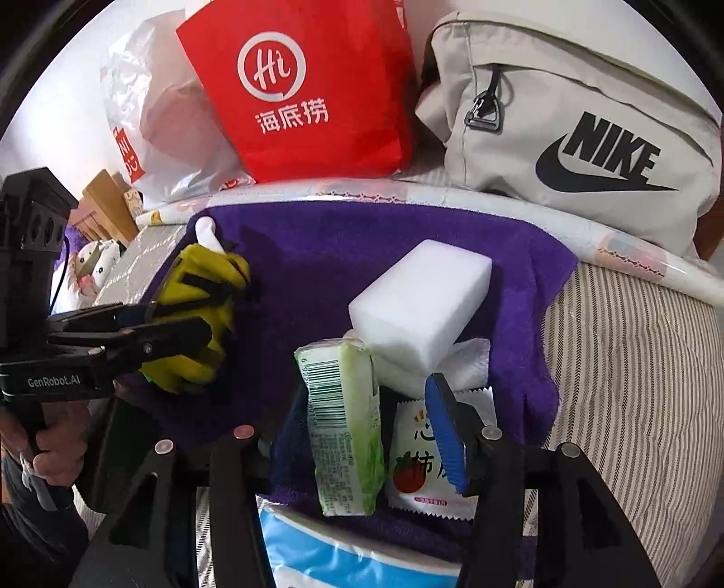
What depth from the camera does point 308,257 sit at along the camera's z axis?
0.779ft

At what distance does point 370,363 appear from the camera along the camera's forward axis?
121mm

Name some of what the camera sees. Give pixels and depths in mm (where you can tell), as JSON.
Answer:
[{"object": "yellow cloth", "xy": [199, 290], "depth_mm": 169}, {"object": "blue-and-white pack", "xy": [326, 552]}, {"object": "green tissue pack", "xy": [344, 430], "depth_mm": 99}, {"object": "tomato-print sachet", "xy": [426, 471], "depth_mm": 117}, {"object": "white sponge", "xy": [421, 303], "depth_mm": 137}]

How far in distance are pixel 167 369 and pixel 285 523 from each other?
0.383ft

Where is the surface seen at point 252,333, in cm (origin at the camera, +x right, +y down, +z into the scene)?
(-9.2, 2.0, 20.9)

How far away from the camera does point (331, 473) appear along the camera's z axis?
0.315 ft

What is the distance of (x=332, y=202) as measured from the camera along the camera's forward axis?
22.2 cm

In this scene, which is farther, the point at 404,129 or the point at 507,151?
the point at 404,129

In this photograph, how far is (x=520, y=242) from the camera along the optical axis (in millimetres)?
165

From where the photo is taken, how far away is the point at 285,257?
245mm

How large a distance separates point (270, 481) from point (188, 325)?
10.5cm

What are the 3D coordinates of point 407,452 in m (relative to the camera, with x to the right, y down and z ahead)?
(0.021, 0.075, 0.130)

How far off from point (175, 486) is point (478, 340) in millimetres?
157

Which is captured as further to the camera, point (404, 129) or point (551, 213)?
point (404, 129)

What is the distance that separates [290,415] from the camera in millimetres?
89

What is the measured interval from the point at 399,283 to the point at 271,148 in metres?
0.266

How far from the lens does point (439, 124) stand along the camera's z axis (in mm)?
220

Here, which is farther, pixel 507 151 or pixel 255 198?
pixel 255 198
